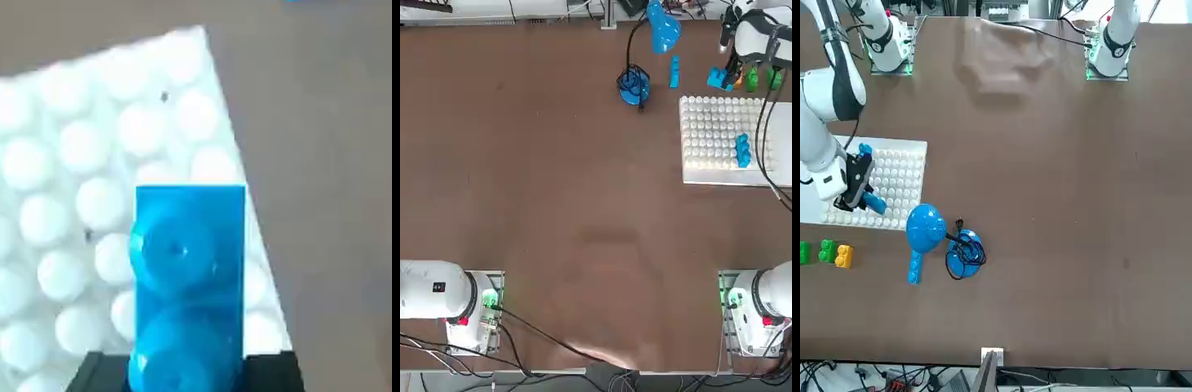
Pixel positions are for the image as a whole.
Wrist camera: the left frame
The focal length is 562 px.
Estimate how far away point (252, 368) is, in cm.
13.5
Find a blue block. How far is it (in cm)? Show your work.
Location: (187, 314)
Edges: (137, 305), (242, 306)
Apparent size = √((242 − 137)² + (306 − 305)²) = 105 px
Real size ≈ 2.5 cm
Depth = focal length × real size / apparent size = 562 × 2.5 / 105 = 13.4 cm
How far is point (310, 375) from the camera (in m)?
0.351
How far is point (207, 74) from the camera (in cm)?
30.3
